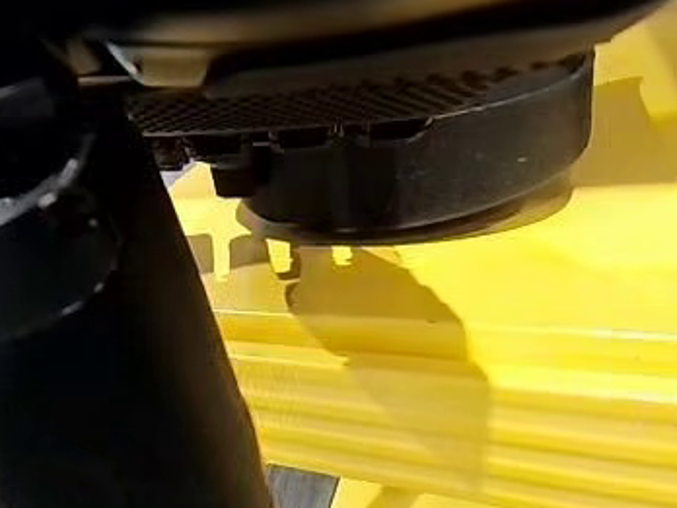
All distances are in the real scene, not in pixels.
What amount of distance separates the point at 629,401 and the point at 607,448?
0.02 meters

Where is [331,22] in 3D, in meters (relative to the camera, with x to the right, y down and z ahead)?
(-0.001, -0.022, 0.058)

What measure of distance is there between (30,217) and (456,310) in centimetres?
15.1

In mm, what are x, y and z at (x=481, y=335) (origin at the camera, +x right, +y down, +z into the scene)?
(40, 23, 176)

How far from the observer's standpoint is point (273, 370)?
0.592ft

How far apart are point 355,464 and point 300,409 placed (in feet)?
0.08

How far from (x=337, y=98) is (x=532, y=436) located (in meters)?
0.12

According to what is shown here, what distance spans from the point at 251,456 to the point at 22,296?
0.143ft

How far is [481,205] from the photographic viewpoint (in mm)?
226

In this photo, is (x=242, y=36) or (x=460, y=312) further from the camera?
(x=460, y=312)

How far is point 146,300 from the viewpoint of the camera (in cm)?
6.4

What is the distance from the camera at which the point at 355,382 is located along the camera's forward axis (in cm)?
17.5

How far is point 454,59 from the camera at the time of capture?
6.7 cm

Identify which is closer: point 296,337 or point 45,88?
point 45,88

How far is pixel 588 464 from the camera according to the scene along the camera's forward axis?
0.544 feet

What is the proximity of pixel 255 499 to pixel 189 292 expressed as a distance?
0.113 ft

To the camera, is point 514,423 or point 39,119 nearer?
point 39,119

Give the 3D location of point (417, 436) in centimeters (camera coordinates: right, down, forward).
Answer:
(2.3, 5.4, 17.7)

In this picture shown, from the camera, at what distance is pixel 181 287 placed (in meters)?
0.07

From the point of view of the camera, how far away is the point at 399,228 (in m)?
0.22

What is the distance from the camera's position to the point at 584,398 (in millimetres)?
157
